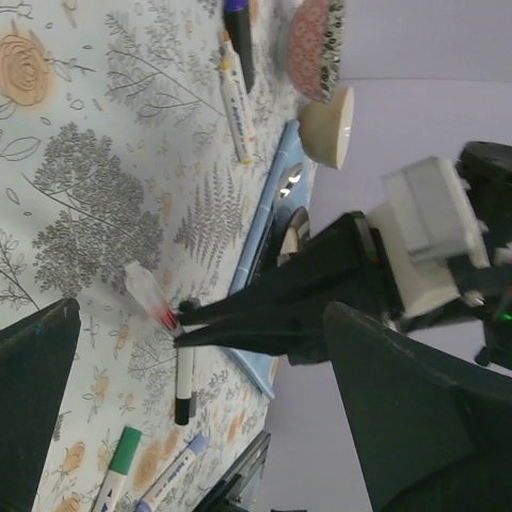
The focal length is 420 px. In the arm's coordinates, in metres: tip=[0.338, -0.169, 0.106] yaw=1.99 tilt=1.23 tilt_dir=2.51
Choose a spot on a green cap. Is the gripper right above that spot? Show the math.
Green cap: pixel (124, 456)
Where the gripper would land: (11, 270)
Gap right in the picture ≈ 0.058 m
Gap up in the picture ≈ -0.165 m
Picture right, in the arm's axes = (cos(yaw), sin(yaw)) = (cos(1.99), sin(1.99)) = (-0.407, 0.913)
Picture up, in the arm's axes = (-sin(yaw), cos(yaw)) = (-0.913, -0.407)
Move = gap right · picture right + gap up · picture up = 0.058 · (-0.407, 0.913) + (-0.165) · (-0.913, -0.407) = (0.127, 0.120) m
Goal = tip + move = (0.338, -0.169) + (0.127, 0.120) = (0.465, -0.049) m
Length of the move = √(0.127² + 0.120²) = 0.175 m
Lined up (within 0.02 m)? 0.175 ≥ 0.02, so no
